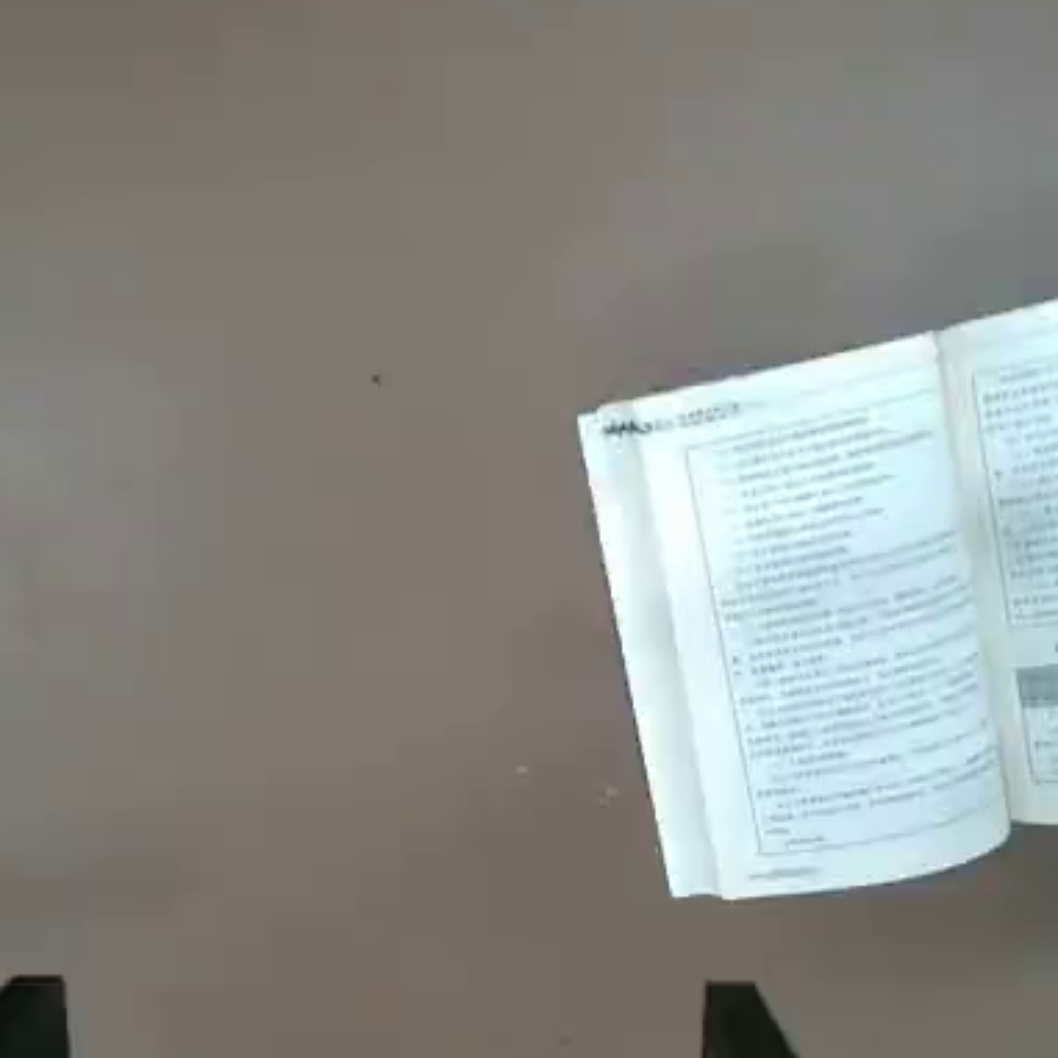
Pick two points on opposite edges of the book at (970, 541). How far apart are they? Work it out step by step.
Physical size ≈ 24.0 cm
Edge pixels: (920, 336), (1040, 824)
Apparent size = √((1040 - 920)² + (824 - 336)²) = 503 px
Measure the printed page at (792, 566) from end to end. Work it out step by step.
Physical size ≈ 23.6 cm
Edge pixels: (755, 375), (854, 885)
Apparent size = √((854 - 755)² + (885 - 375)²) = 520 px
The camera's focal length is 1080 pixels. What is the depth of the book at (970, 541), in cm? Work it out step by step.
Depth = focal length · physical size / apparent size = 1080 · 24.0 / 503 = 51.5 cm
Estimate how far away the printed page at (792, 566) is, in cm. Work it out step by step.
Depth = focal length · physical size / apparent size = 1080 · 23.6 / 520 = 49.0 cm
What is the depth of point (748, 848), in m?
0.505
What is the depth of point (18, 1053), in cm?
12.5
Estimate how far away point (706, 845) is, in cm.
51.7
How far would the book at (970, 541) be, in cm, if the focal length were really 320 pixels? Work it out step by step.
Depth = focal length · physical size / apparent size = 320 · 24.0 / 503 = 15.3 cm
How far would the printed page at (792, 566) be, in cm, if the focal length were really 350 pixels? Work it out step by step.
Depth = focal length · physical size / apparent size = 350 · 23.6 / 520 = 15.9 cm
